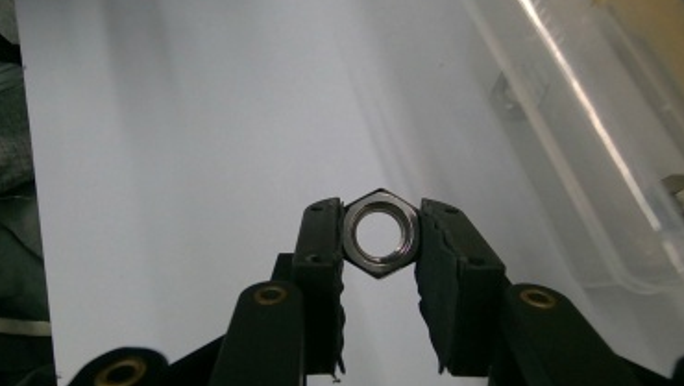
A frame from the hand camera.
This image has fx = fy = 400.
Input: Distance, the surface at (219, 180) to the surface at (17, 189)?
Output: 23.6cm
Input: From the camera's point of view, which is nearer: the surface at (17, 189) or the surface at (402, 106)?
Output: the surface at (402, 106)
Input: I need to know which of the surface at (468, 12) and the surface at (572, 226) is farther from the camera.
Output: the surface at (468, 12)
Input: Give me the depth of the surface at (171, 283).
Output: 21.0cm
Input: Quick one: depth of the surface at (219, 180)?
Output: 22.2cm
